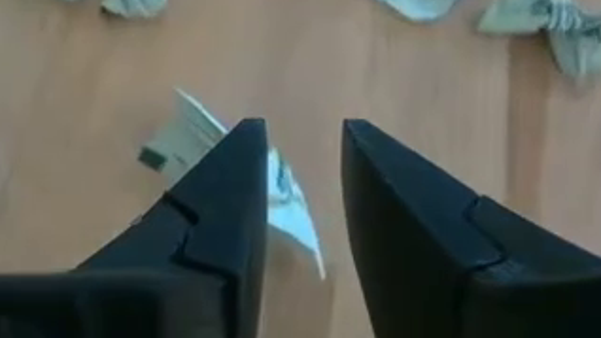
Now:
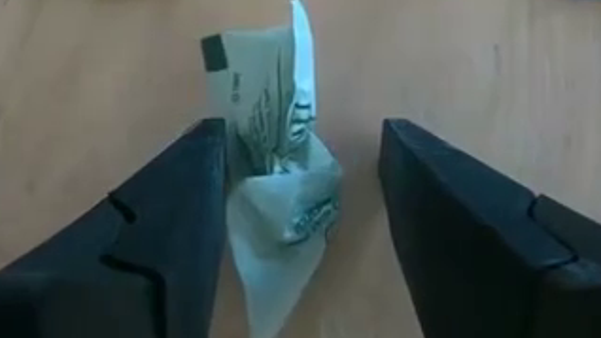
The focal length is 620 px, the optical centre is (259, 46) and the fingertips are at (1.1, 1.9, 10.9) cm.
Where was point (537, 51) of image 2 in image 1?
[392, 55]
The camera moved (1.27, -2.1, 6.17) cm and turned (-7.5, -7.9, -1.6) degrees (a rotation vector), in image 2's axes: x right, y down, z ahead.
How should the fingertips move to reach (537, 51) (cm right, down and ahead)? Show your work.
Match in image 1: (392, 55)
Lens distortion: small
With the camera's turn undone = (392, 55) rotated by (7.5, 7.9, 1.6) degrees = (487, -23)
Disparity in y = -23 − 51 = -74 px
Pixels from centre = -23 − 46 = -69 px
Depth = (focal length × move down − pixels from centre × move ahead) ÷ disparity = (620 × (-2.1) − (-69) × 6.17) ÷ (-74) = (-1302 − (-425.73)) ÷ (-74) = -876.27 ÷ (-74) = 11.8 cm
Right of the camera = (x − centre x) × depth ÷ focal length = (537 − 259) × 11.8 ÷ 620 = 5.3 cm
Down from the camera = (y − centre y) × depth ÷ focal length = (51 − 46) × 11.8 ÷ 620 = 0.1 cm
Offset = (right, down, depth) − fingertips = (5.3, 0.1, 11.8) − (1.1, 1.9, 10.9) = (4.2, -1.8, 0.9) cm
Between the fingers? maybe
